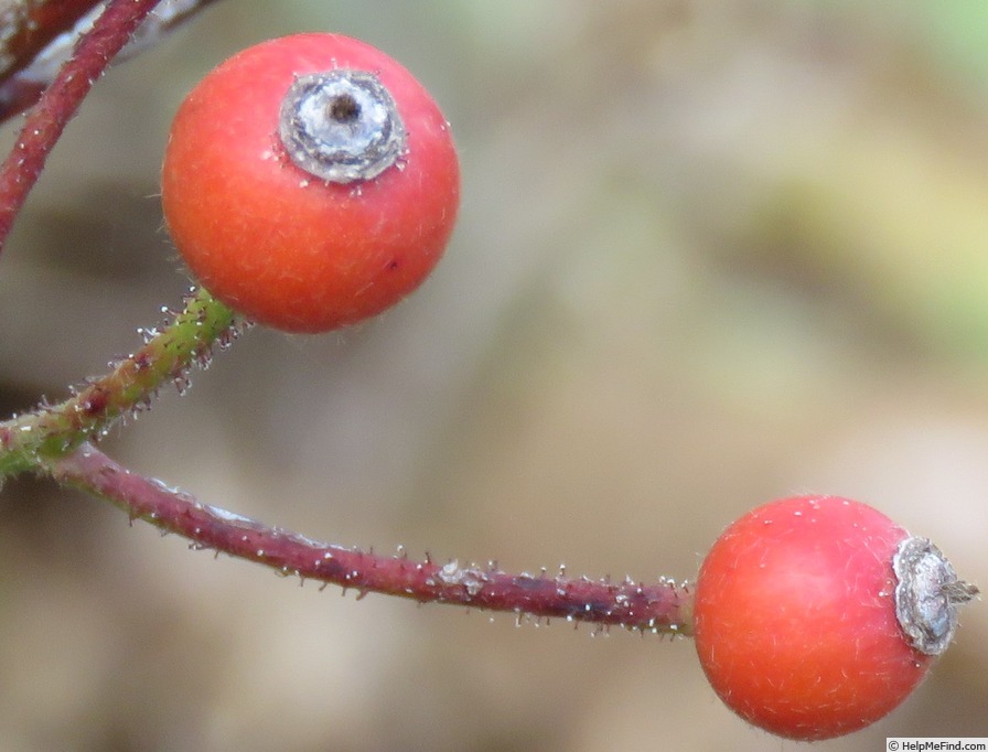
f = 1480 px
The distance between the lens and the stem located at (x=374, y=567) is 0.044 m.
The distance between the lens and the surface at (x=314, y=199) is 0.036 m.
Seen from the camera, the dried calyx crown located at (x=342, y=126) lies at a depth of 0.035 m.
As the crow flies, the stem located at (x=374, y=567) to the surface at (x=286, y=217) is 0.012 m.
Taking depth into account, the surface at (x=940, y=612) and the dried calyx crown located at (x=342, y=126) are 0.020 m apart.
